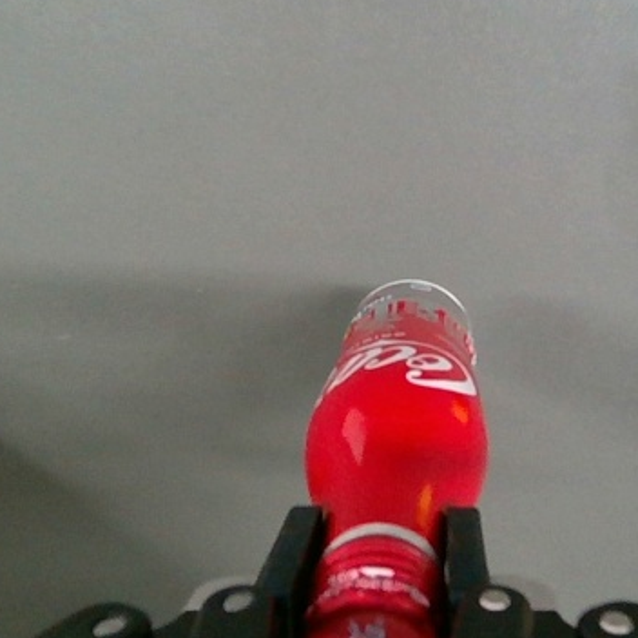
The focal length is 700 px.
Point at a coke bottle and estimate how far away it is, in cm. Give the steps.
Pixel: (394, 437)
Edge pixels: (311, 497), (478, 500)
Size in the image = sqrt((478 - 311)**2 + (500 - 497)**2) = 167 px
True size ~ 4.0 cm
Depth = focal length * true size / size in the image = 700 * 4.0 / 167 = 16.8 cm
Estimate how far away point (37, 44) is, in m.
0.350
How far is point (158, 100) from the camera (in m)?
0.357
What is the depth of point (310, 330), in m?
0.392
